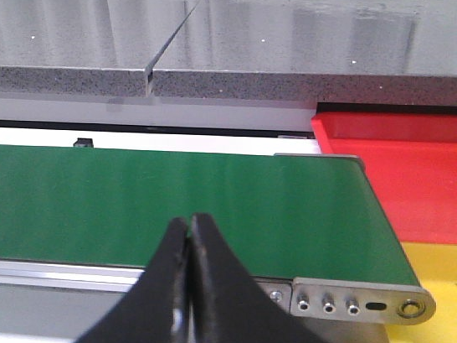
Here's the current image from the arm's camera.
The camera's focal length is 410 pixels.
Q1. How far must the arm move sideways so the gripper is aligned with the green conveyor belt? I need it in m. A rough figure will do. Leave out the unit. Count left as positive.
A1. -0.07

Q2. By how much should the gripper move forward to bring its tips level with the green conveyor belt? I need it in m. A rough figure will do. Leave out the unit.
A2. 0.16

